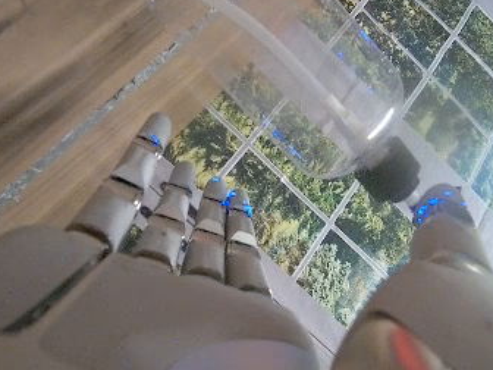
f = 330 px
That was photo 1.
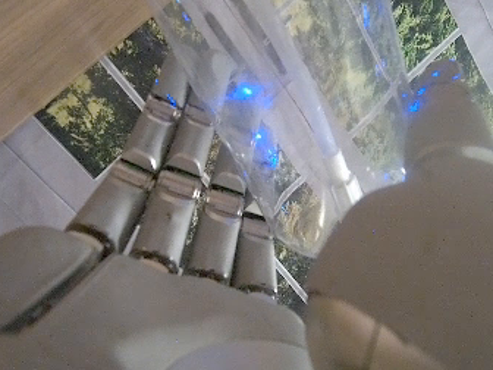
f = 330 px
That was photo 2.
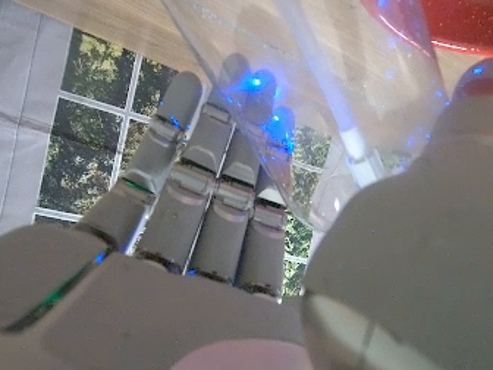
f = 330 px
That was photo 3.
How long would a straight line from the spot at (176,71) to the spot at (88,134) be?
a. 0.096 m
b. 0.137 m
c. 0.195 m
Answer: c.
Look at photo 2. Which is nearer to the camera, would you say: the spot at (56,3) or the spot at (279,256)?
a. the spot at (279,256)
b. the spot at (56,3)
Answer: b.
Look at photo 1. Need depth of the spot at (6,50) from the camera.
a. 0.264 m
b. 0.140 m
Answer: b.
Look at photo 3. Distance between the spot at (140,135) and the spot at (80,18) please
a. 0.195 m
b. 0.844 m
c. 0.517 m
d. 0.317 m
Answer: a.
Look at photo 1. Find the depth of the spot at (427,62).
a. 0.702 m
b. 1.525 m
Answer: a.
